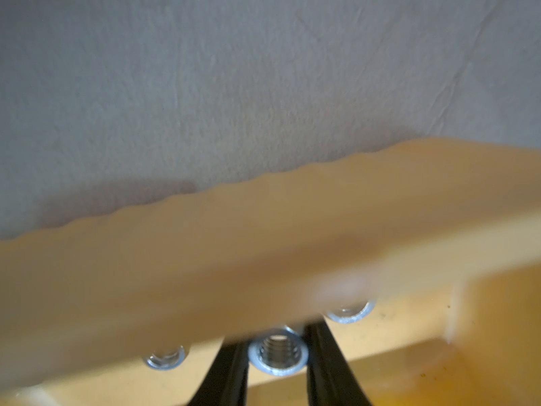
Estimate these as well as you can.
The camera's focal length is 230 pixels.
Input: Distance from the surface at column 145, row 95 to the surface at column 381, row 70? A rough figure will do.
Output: around 7 centimetres
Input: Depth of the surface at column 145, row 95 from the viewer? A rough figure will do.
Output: around 7 centimetres
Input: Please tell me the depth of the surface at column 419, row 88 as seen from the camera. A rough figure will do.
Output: around 7 centimetres
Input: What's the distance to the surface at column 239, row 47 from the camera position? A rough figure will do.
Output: around 7 centimetres
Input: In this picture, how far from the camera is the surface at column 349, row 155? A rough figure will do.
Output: around 8 centimetres
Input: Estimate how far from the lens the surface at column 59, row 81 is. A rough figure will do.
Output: around 7 centimetres
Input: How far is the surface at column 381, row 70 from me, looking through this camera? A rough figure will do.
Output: around 7 centimetres
